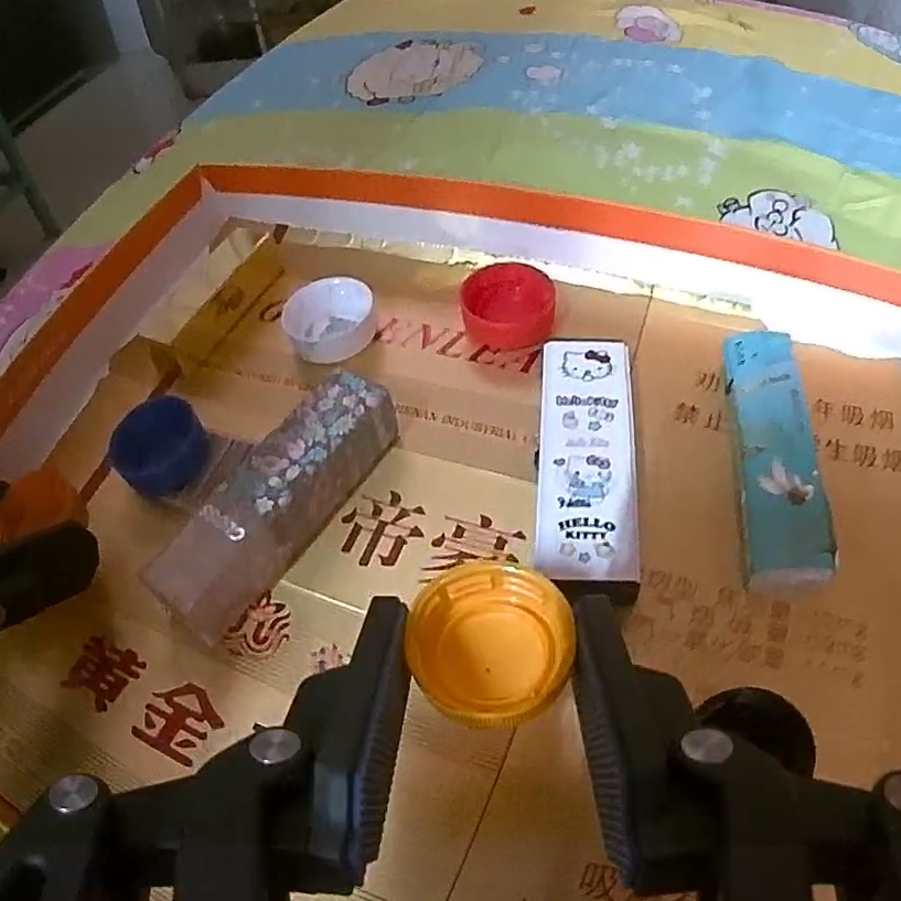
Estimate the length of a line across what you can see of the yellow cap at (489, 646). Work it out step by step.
True span ≈ 2.9 cm
Edges: (489, 560), (489, 728)
Apparent span = 728 − 560 = 168 px
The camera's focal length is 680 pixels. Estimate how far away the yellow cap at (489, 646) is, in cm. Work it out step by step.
Depth = focal length × true span ÷ apparent span = 680 × 2.9 ÷ 168 = 11.7 cm
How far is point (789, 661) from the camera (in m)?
0.146
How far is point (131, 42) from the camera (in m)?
2.046
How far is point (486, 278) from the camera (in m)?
0.216
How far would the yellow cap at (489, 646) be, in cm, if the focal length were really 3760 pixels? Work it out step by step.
Depth = focal length × true span ÷ apparent span = 3760 × 2.9 ÷ 168 = 64.9 cm
